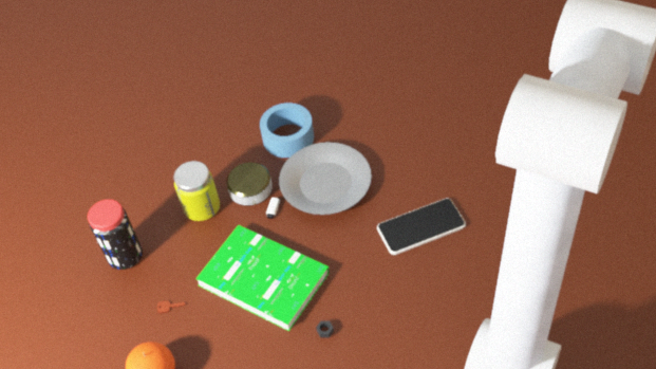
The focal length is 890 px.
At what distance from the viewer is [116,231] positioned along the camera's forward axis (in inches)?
61.08

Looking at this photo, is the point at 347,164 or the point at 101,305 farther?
the point at 347,164

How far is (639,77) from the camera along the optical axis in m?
1.117

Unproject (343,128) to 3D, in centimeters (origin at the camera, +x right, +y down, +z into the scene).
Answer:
(3.2, -11.4, 181.2)

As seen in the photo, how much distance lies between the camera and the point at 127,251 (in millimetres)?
1601

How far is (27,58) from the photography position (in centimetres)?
202.5

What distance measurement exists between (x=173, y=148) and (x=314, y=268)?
0.433 m

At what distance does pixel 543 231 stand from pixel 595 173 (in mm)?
134

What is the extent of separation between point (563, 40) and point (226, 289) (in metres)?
0.744

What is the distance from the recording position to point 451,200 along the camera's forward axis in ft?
5.470

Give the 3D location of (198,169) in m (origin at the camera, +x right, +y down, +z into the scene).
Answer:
(-0.239, -0.027, 1.642)

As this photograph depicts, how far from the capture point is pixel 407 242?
161.5 cm

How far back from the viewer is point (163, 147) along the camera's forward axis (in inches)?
71.73

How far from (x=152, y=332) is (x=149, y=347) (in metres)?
0.100

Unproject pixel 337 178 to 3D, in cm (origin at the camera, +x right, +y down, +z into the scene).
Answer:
(1.8, -1.2, 172.8)

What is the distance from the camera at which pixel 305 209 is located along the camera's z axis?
5.471 ft

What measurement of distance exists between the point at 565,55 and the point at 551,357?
459mm

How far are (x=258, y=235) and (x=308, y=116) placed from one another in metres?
0.280

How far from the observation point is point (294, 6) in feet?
6.752
